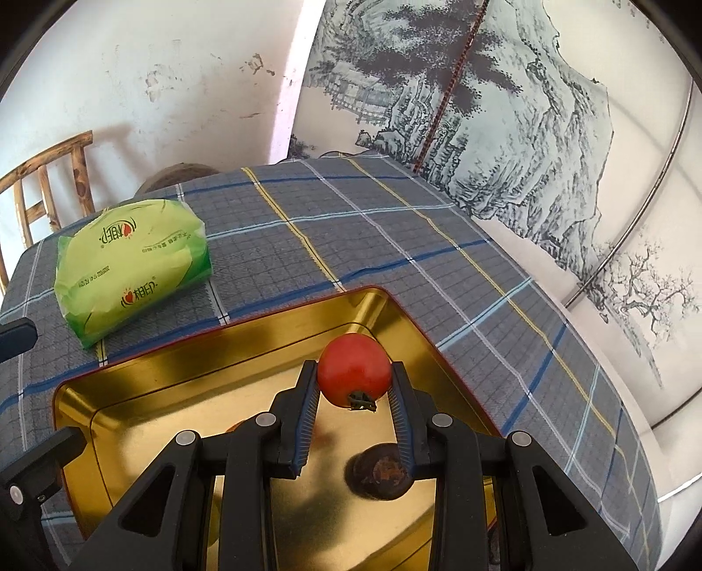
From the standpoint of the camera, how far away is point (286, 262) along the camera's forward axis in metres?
0.255

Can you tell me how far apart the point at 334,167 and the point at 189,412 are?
43.9cm

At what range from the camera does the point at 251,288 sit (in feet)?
0.725

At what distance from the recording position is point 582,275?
43.9cm

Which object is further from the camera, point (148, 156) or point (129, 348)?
point (148, 156)

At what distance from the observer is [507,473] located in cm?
5.7

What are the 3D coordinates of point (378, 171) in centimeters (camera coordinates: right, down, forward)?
(5.3, -25.2, 49.7)

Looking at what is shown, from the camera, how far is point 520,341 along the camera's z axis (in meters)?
0.281

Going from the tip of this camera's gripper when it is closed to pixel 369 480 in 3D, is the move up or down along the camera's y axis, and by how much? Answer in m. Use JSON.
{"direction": "down", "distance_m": 0.068}

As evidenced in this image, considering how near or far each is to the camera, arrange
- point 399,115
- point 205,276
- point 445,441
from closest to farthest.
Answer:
point 445,441 → point 205,276 → point 399,115

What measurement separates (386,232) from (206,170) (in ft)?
2.416

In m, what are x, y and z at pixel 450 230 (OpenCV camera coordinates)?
(0.160, -0.109, 0.409)

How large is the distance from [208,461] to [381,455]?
0.107 metres

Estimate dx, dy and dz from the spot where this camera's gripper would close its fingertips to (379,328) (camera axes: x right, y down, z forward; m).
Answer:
(0.020, -0.012, 0.080)

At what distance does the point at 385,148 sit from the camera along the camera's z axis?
63.0 cm

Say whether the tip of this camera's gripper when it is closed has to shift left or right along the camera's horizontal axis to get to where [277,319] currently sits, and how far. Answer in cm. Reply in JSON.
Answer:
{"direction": "left", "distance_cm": 4.5}

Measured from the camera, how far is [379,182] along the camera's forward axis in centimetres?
45.7

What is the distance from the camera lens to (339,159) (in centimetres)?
48.4

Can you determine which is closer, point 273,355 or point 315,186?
point 273,355

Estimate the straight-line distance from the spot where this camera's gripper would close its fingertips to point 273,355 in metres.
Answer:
0.080

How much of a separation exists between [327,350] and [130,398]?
0.466ft

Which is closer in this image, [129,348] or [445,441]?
[445,441]

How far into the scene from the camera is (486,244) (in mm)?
423

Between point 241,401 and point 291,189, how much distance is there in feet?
0.964

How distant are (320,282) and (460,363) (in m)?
0.152

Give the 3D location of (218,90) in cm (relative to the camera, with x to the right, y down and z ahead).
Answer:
(-41.6, -64.4, 58.0)

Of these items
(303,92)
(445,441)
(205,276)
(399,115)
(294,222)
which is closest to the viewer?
(445,441)
